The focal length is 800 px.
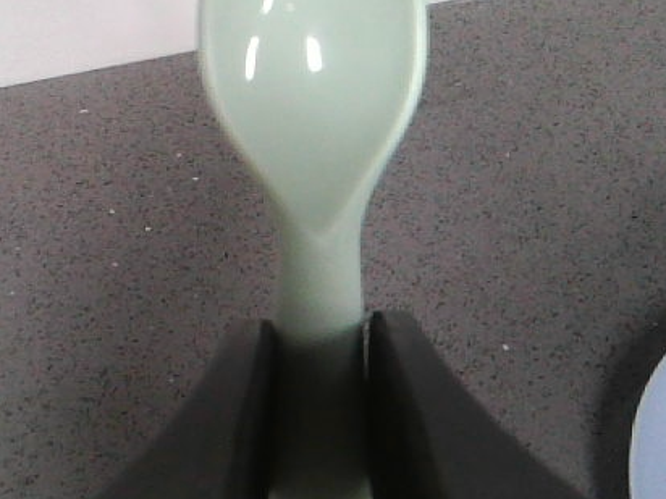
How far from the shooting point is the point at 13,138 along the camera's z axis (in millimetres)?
482

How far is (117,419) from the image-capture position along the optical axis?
39.4cm

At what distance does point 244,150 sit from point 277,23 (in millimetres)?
19

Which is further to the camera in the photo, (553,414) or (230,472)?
(553,414)

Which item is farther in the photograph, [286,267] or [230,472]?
[286,267]

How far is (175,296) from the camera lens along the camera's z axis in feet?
1.41

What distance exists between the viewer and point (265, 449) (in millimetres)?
97

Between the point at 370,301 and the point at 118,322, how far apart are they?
0.433ft

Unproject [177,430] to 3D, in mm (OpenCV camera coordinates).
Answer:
(-17, 19, 87)

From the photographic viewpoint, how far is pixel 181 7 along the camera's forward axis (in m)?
0.49

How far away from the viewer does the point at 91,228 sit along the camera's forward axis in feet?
1.48

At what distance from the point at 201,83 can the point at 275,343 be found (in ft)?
1.40

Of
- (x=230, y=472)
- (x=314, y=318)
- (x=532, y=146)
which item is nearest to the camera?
(x=230, y=472)

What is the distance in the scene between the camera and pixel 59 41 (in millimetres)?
488

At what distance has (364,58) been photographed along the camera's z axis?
116 mm

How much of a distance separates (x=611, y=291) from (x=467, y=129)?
0.424ft

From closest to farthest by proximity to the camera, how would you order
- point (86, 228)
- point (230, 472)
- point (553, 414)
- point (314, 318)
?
1. point (230, 472)
2. point (314, 318)
3. point (553, 414)
4. point (86, 228)

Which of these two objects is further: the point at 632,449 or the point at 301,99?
the point at 632,449

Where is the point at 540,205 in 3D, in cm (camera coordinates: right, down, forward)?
(12.0, -2.5, 46.3)

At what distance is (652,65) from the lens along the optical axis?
1.713 feet

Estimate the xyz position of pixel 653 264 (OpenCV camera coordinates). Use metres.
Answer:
(0.174, 0.007, 0.443)

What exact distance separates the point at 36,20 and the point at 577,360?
14.23 inches

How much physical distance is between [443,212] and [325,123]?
1.146 feet
